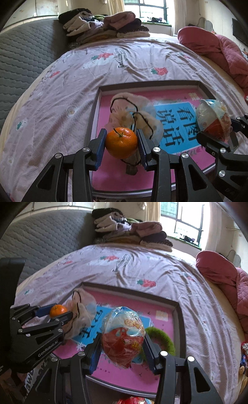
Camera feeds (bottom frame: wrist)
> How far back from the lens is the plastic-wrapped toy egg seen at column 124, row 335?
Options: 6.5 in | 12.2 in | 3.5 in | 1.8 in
3.5 in
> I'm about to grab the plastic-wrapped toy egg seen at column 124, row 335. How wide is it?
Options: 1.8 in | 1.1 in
1.8 in
